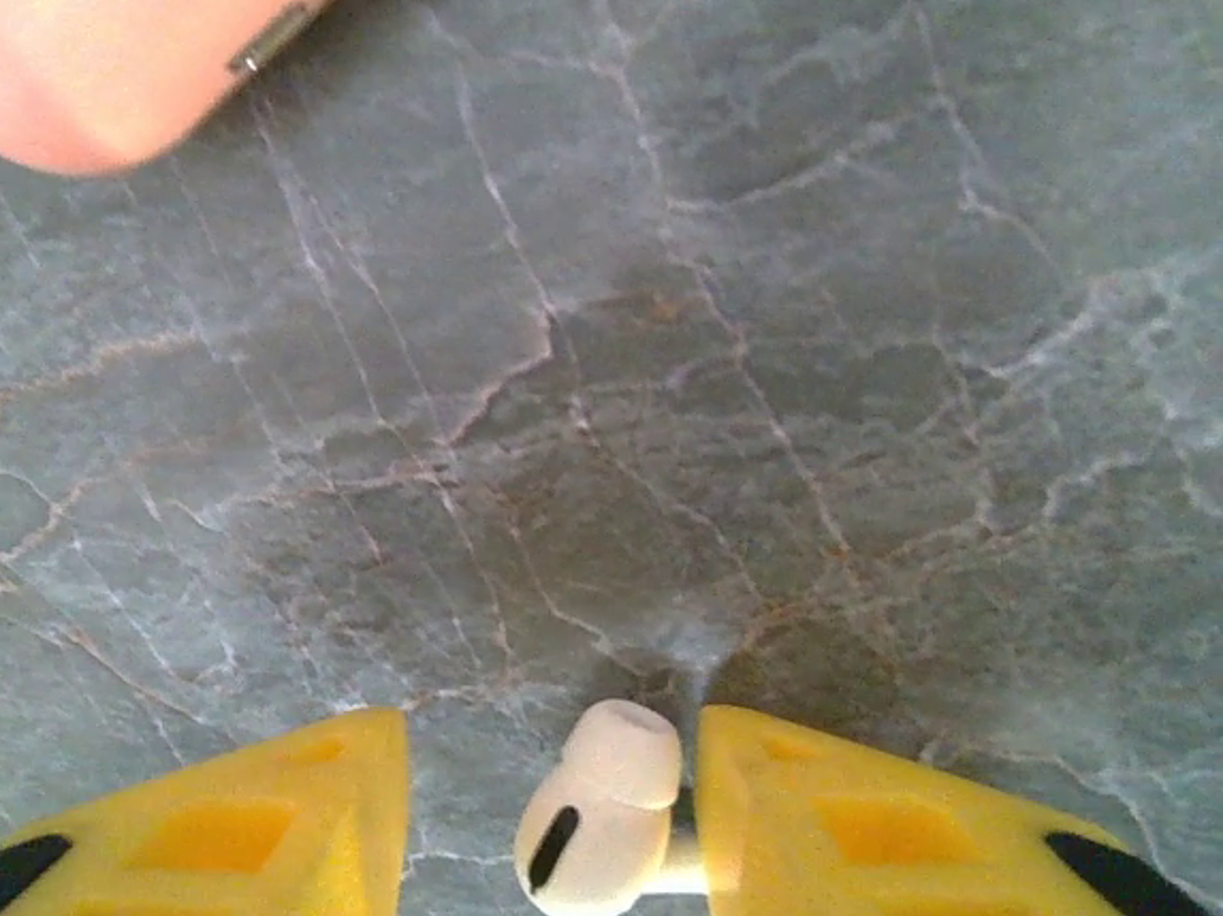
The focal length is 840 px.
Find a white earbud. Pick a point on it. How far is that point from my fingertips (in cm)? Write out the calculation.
Where the fingertips would meet: pixel (552, 744), depth ≈ 9.3 cm
White earbud: pixel (594, 848), depth ≈ 8.6 cm
Ahead = object depth - fingertip depth = 8.6 - 9.3 = -0.7 cm
Right of the fingertips ≈ 0.4 cm
Down from the fingertips ≈ 0.8 cm
Distance = √(ahead² + right² + down²) = √((-0.7)² + 0.4² + 0.8²) = 1.1 cm
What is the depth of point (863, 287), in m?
0.070
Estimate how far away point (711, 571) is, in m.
0.085
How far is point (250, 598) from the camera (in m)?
0.107
